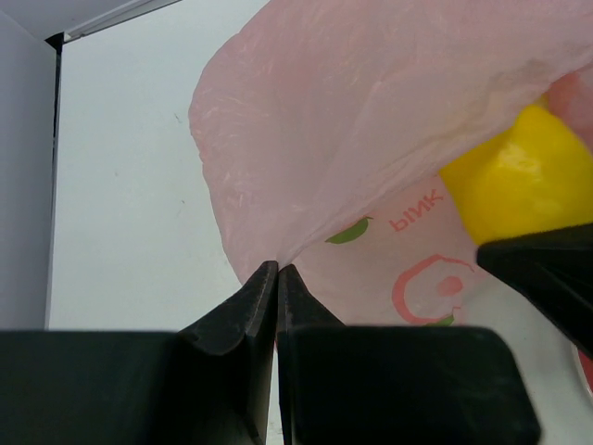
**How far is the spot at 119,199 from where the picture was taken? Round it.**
50 centimetres

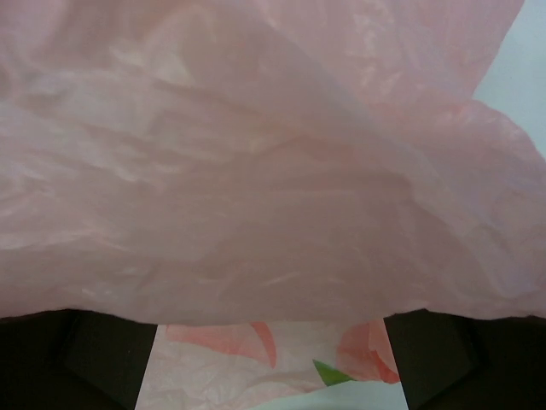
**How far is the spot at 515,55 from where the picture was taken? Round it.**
20 centimetres

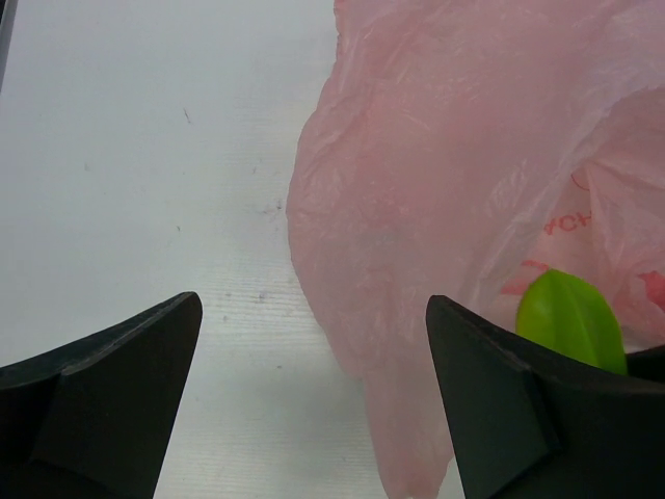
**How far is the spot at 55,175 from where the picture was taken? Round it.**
38 centimetres

